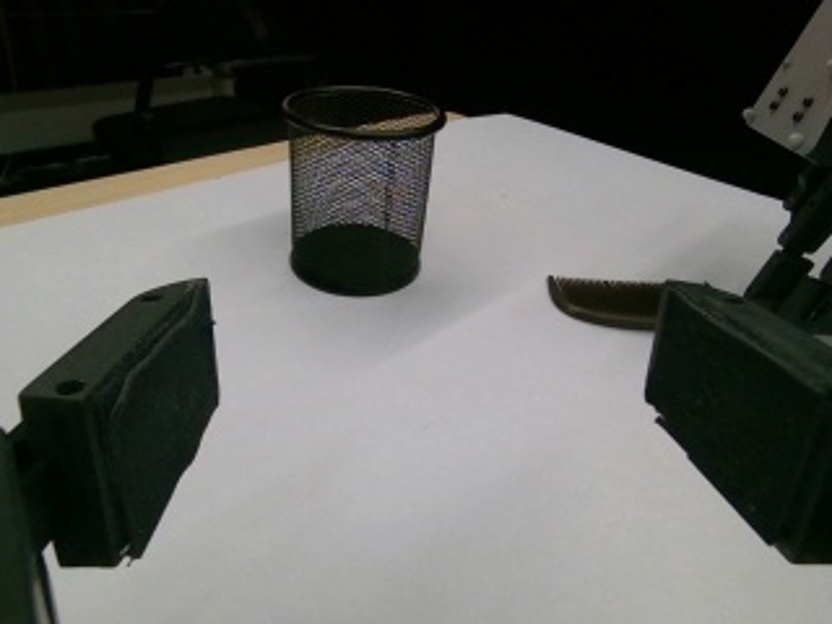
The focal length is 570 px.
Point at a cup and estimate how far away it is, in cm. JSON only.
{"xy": [339, 170], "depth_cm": 29.1}
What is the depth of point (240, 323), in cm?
30.5
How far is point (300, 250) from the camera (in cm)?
33.7
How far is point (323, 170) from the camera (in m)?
0.294
